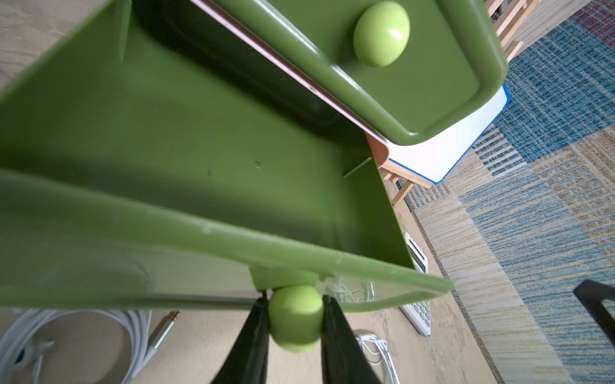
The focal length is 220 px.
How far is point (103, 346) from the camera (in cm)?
12.6
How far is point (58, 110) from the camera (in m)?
0.08
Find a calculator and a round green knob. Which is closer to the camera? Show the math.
Calculator: at (417, 311), depth ≈ 33.5 cm
Round green knob: at (383, 26), depth ≈ 8.7 cm
Comparison: 8.7 < 33.5
Answer: round green knob
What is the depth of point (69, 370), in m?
0.12
